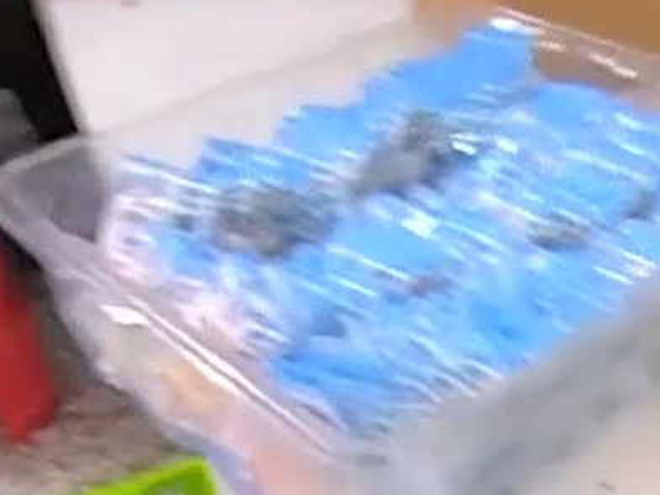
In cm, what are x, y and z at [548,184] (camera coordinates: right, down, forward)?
(14.2, -4.1, 69.2)

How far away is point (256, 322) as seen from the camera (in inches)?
21.11

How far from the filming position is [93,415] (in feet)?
4.85

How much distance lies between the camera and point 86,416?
147.3 centimetres

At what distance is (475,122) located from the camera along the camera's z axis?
2.426 feet

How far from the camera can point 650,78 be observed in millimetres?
754

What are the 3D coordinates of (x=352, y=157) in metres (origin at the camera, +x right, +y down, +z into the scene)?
(0.015, -0.058, 0.690)

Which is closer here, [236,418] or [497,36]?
[236,418]

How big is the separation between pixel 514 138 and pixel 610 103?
80 mm

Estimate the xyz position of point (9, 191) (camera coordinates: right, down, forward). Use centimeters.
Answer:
(-18.7, -3.3, 64.6)

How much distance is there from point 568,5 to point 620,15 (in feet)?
0.30

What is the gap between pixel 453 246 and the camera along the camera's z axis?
2.086ft

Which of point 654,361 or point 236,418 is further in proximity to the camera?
point 654,361

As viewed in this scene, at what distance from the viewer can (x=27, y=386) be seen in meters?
1.42

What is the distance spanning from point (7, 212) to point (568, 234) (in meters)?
0.33

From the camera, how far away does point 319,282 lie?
601 mm

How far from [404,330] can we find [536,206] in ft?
0.60

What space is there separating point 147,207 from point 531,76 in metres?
0.31

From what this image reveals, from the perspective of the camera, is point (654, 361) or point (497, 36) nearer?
point (654, 361)

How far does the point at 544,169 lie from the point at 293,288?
21.3 centimetres

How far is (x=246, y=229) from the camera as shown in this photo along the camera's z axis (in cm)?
66.2

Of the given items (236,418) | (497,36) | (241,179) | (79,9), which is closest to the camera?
(236,418)

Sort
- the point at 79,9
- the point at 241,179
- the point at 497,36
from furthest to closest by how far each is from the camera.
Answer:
the point at 79,9, the point at 497,36, the point at 241,179
